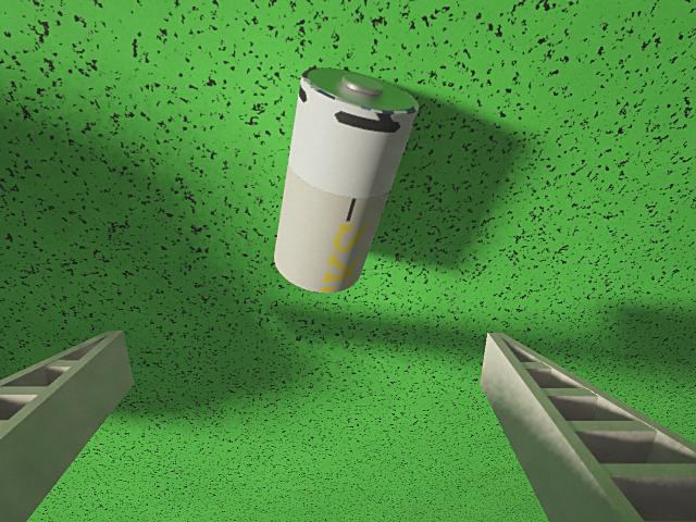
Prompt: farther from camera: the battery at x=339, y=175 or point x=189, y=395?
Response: point x=189, y=395

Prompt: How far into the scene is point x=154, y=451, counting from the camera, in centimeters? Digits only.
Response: 21

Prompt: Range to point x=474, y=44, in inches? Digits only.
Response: 4

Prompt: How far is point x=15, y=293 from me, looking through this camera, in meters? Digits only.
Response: 0.13

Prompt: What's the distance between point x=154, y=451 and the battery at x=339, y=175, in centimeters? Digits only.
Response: 20

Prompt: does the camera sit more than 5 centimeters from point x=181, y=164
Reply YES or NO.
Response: YES

